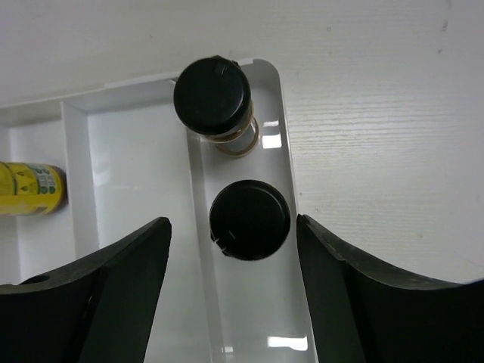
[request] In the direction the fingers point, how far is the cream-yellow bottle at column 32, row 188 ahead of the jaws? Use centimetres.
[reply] About 5.9 cm.
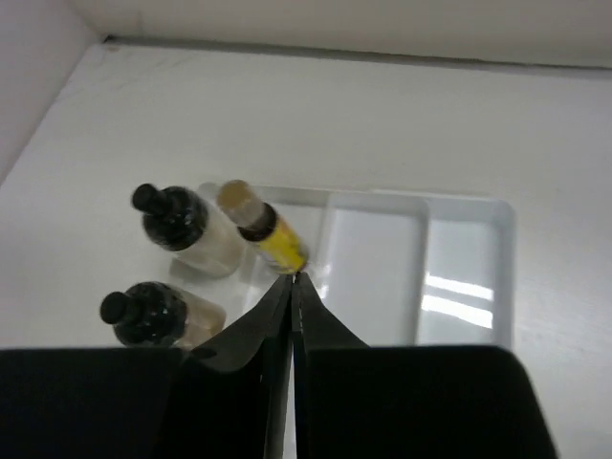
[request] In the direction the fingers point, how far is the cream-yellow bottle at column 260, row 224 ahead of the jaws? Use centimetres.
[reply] About 11.7 cm.
